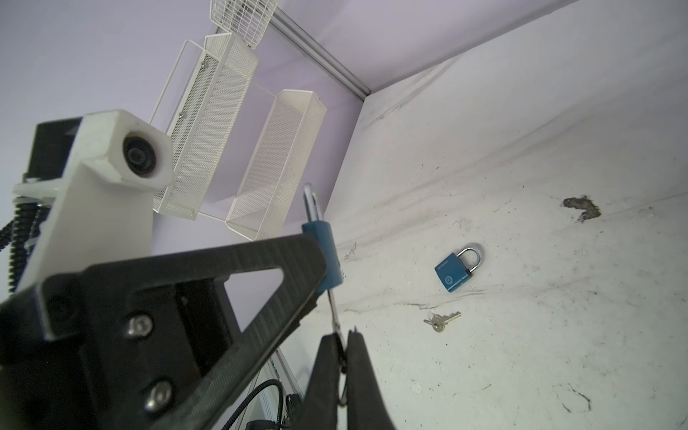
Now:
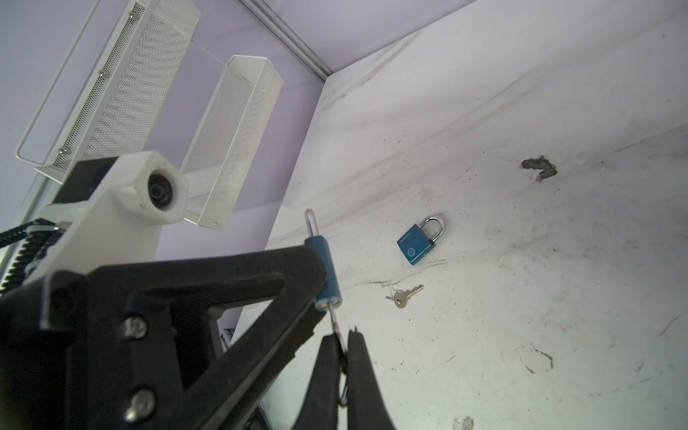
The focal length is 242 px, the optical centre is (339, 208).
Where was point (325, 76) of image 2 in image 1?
[364, 96]
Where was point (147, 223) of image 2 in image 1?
moved
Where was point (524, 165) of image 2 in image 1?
[565, 203]
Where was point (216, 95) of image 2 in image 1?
[268, 124]
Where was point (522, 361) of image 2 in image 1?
[559, 399]
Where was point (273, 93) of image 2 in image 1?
[317, 121]
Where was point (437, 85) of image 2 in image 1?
[476, 113]
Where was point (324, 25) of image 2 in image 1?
[364, 52]
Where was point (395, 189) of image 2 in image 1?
[433, 215]
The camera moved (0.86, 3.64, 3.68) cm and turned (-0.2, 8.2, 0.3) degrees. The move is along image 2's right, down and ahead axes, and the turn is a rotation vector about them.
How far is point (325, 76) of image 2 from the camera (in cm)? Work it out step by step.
Same point in image 1: (364, 96)
Lens distortion: small, but non-square pixels can throw off triangulation
Depth ~ 71.4 cm
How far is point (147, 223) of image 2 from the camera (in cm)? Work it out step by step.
Same point in image 1: it moved, so can't triangulate
Depth ~ 13.1 cm
